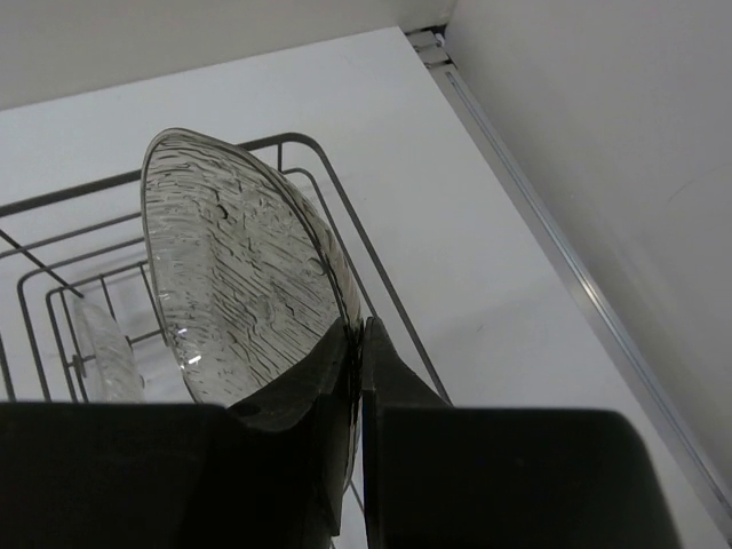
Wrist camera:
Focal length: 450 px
**Which one is more in the foreground, the spot at (248, 193) or the spot at (562, 318)?**
In this photo, of the spot at (248, 193) and the spot at (562, 318), the one closer to the camera is the spot at (248, 193).

**For this image, determine the depth of the spot at (279, 244). No need to be exact.**
From the look of it, the spot at (279, 244) is 0.17 m from the camera.

**Identify the one closer to the camera: the spot at (675, 38) or the spot at (331, 118).**
Checking the spot at (675, 38) against the spot at (331, 118), the one with less depth is the spot at (675, 38).

**Which of the spot at (224, 159) and the spot at (697, 214) is at the greater distance from the camera?**
Of the spot at (224, 159) and the spot at (697, 214), the one farther from the camera is the spot at (697, 214).

**Between the spot at (331, 118) and the spot at (279, 244), how far is it? No need to be exact.**
The spot at (279, 244) and the spot at (331, 118) are 0.35 m apart.

